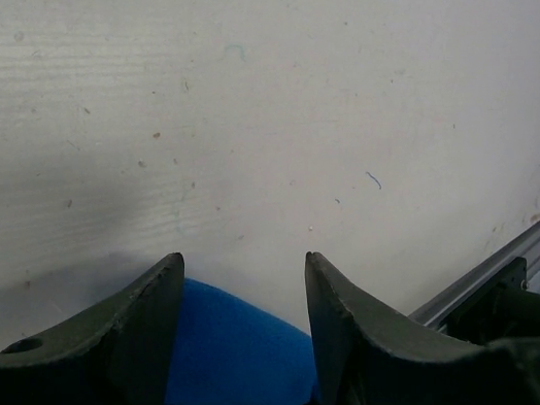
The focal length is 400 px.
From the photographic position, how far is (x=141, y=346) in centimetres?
9.4

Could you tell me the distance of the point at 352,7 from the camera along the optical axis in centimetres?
27.0

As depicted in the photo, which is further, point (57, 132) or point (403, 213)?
point (403, 213)

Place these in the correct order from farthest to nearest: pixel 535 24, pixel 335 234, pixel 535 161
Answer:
1. pixel 535 161
2. pixel 535 24
3. pixel 335 234

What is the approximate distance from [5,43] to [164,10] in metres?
0.07

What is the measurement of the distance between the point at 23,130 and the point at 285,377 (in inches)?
6.45

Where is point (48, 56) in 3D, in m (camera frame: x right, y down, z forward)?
(-0.088, -0.058, 0.156)

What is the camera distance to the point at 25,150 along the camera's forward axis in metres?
0.15

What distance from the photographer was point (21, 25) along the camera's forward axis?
14.9 centimetres

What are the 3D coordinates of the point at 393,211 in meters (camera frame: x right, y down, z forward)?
(0.101, 0.007, 0.331)

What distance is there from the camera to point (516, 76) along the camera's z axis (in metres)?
0.47

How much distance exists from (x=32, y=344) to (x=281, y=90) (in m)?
0.20

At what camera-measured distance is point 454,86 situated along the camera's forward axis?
37.7 centimetres

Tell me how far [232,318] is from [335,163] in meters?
0.14

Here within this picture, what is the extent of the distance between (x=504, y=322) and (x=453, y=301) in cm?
8.1

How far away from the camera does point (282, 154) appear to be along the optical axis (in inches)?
9.60

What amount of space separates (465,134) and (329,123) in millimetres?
206

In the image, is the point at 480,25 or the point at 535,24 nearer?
the point at 480,25

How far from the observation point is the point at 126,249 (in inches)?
7.36

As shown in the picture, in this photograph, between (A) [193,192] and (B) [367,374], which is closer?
(B) [367,374]

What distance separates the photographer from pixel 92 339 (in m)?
0.07

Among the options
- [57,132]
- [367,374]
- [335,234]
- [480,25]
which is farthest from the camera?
[480,25]

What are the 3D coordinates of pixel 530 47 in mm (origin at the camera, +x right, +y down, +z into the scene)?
(324, -192, 491)
